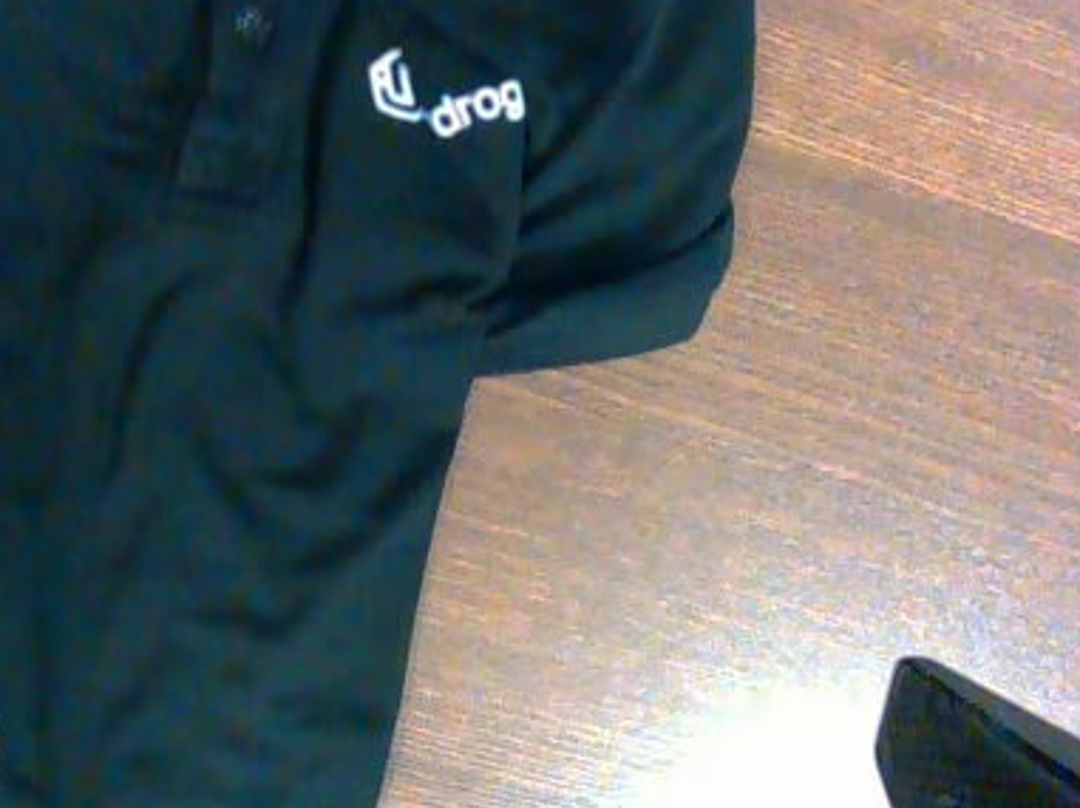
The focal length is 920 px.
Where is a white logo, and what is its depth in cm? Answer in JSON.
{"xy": [491, 103], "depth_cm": 28.0}
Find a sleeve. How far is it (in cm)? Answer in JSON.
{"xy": [639, 128], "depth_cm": 28.5}
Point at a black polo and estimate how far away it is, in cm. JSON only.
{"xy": [191, 160], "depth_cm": 27.6}
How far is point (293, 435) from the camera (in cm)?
29.5
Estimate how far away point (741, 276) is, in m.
0.309
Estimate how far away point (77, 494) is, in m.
0.291
